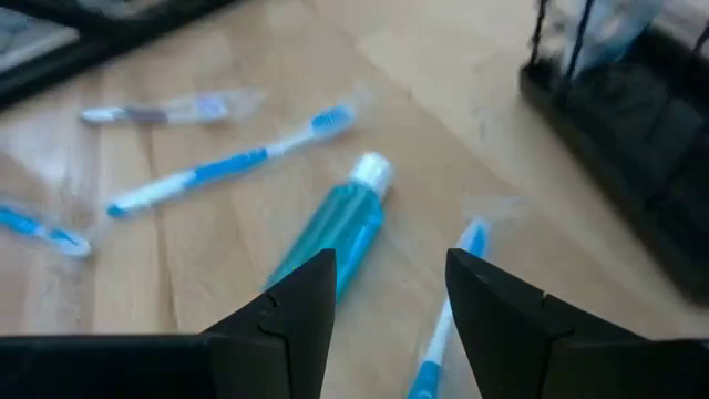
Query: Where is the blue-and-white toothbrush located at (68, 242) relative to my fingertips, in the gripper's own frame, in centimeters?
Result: The hand-frame displacement from the fingertips to the blue-and-white toothbrush located at (68, 242) is 19.3 centimeters to the left, 4.7 centimeters down and 10.4 centimeters forward.
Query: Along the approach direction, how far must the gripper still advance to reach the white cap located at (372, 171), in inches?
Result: About 3.3 inches, forward only.
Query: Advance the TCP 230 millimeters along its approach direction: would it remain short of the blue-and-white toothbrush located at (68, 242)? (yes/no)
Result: No
